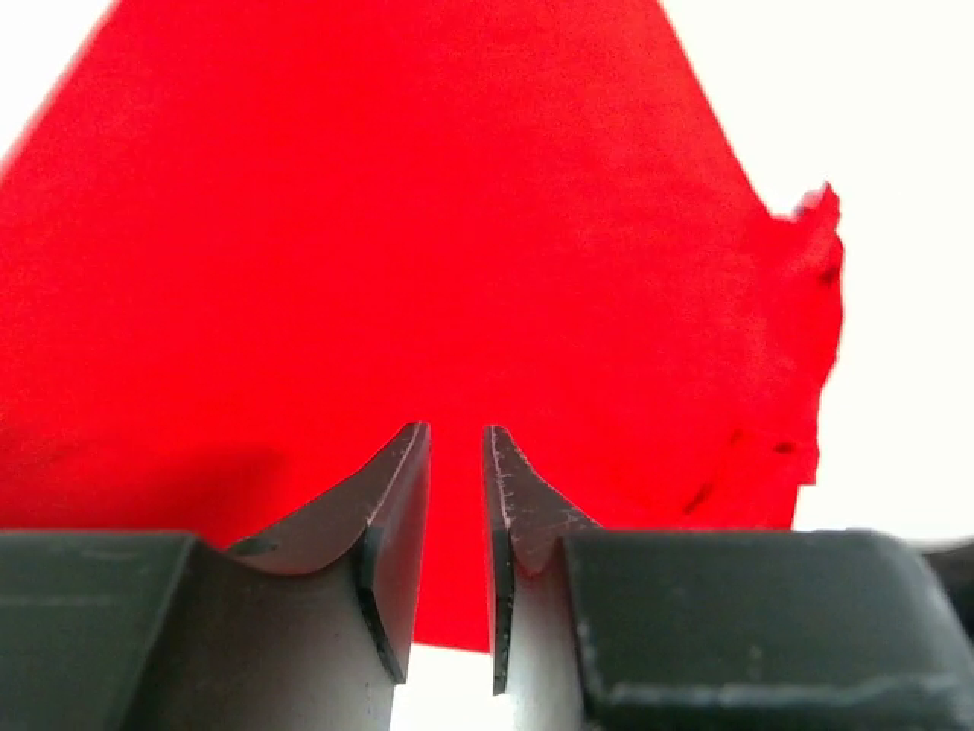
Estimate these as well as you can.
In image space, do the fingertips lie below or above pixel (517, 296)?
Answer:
In the picture, the fingertips are below pixel (517, 296).
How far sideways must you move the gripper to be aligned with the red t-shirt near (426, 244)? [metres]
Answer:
It comes to 0.014 m to the left.
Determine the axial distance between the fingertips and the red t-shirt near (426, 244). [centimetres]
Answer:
It's 9.8 cm.
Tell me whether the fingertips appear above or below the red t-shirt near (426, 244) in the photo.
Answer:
In the photo, the fingertips are below the red t-shirt near (426, 244).
